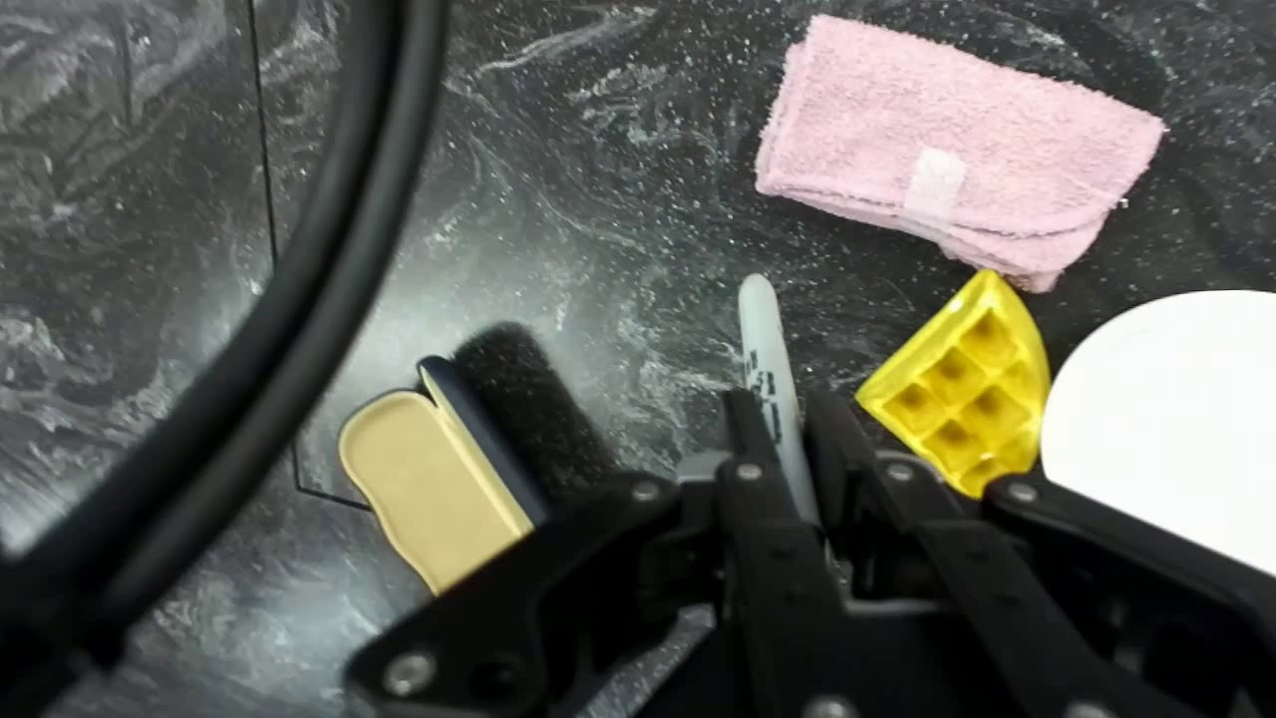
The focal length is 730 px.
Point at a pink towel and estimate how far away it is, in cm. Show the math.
Position in the image: (959, 151)
Opposite edges: (780, 88), (1112, 208)
Size in the image = sqrt((1112 - 780)^2 + (208 - 88)^2) = 353 px
Physical size: about 14.1 cm
Distance = focal length * physical size / size in the image = 730 * 14.1 / 353 = 29.2 cm
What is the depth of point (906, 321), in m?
0.349
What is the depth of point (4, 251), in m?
0.563
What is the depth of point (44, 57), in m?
0.493
